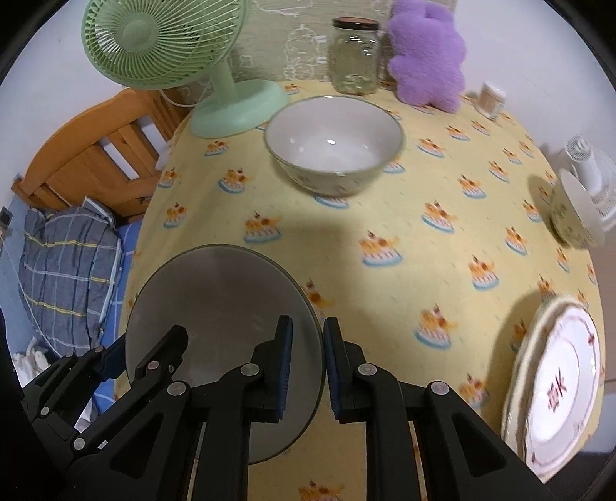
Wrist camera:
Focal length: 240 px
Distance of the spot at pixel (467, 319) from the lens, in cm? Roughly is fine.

18 centimeters

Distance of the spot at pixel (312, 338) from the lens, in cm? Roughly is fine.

11 centimeters

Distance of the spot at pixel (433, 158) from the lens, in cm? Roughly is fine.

25 centimeters

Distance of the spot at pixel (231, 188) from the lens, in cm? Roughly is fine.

25 centimeters

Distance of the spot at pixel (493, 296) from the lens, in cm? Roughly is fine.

18 centimeters

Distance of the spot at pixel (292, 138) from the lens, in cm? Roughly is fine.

21 centimeters

